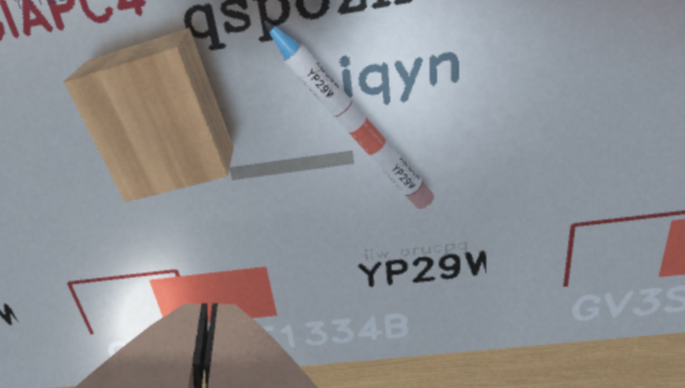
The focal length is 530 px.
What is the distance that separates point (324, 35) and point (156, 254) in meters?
0.141

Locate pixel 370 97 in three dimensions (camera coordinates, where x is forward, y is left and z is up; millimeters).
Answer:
(235, -11, 42)

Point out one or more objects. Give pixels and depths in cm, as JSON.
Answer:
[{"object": "pen", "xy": [350, 118], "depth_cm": 22.8}, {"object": "block", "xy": [153, 116], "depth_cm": 20.0}]

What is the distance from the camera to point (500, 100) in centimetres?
24.1

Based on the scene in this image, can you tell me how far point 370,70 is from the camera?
0.228 m

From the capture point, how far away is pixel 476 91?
0.238m

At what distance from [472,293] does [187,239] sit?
15.3cm

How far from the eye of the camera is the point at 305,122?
0.780 feet

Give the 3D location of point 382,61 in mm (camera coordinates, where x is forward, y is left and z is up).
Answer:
(227, -16, 55)

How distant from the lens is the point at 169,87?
195 millimetres

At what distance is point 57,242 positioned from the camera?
0.852 ft

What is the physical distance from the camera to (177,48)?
18.8cm

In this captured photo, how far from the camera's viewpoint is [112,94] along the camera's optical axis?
19.4 cm
